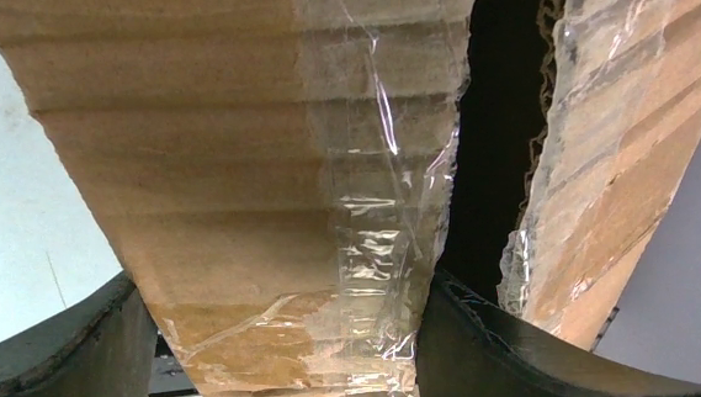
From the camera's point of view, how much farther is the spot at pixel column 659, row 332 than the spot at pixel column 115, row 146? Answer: 0.661m
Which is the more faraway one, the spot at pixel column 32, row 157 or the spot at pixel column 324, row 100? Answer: the spot at pixel column 32, row 157
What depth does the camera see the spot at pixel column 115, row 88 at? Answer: 0.078m
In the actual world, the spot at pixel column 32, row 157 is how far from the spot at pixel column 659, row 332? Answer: 0.775m
